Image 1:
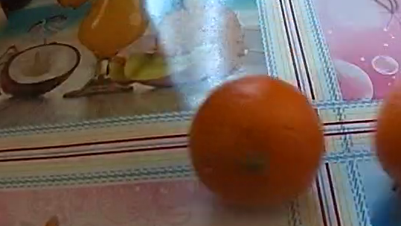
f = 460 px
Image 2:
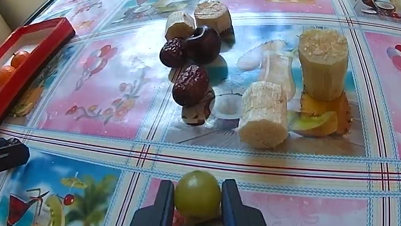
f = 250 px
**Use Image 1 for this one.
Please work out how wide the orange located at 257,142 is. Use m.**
0.033

